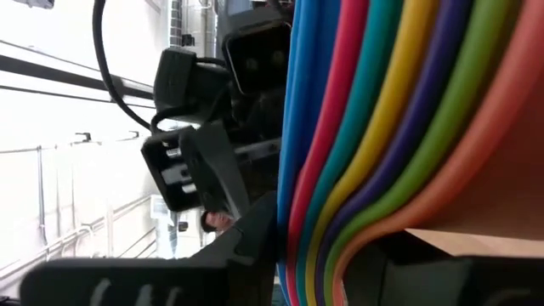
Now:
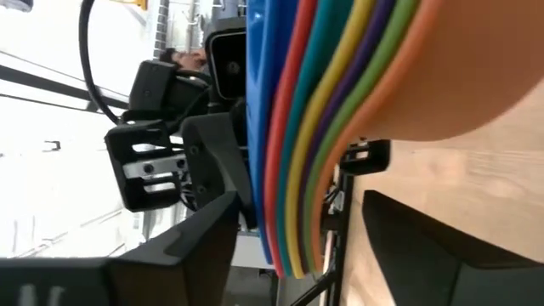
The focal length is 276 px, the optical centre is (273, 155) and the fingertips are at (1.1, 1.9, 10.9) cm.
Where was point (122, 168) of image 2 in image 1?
[161, 175]
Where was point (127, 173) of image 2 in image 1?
[167, 179]
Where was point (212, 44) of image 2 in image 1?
[228, 45]
